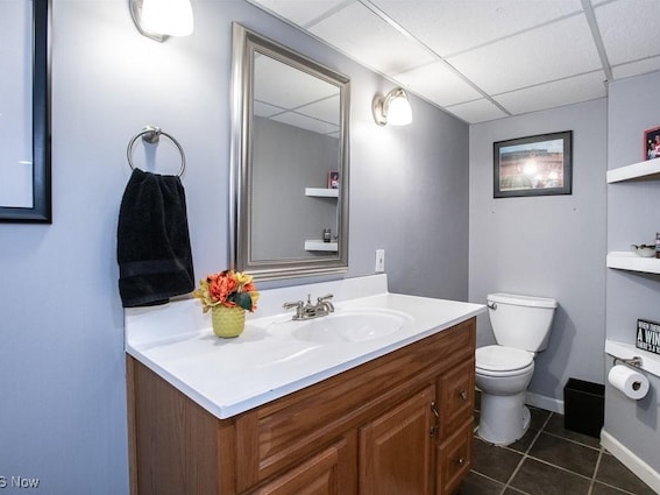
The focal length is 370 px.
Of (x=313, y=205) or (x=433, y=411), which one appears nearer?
(x=433, y=411)

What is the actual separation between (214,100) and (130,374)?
0.92 meters

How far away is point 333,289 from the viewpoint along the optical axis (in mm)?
1694

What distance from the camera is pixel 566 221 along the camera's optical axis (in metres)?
2.34

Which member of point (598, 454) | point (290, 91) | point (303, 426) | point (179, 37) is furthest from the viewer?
point (598, 454)

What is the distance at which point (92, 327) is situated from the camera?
3.45 feet

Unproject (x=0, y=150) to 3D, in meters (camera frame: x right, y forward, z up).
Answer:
(-0.78, 0.91, 0.23)

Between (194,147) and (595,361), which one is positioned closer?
(194,147)

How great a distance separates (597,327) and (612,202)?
82 cm

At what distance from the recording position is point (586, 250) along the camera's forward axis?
227 centimetres

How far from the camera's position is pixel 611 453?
1.91m

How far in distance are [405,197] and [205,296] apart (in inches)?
54.0

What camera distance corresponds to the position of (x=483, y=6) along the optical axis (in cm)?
133

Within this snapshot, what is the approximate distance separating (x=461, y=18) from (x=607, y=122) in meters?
1.41

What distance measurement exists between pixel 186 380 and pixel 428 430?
0.91 meters

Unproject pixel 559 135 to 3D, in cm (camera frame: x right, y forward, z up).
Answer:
(152, 234, 74)

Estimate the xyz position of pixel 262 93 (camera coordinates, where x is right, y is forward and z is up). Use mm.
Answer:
(-257, 1417, 590)

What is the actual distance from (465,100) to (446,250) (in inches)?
38.7

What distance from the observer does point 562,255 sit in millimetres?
2358

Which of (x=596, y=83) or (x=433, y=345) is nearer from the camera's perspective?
(x=433, y=345)

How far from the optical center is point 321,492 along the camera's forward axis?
94cm

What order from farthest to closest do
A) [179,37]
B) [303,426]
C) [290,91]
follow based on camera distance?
[290,91]
[179,37]
[303,426]

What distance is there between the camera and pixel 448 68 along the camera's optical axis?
1.83 meters
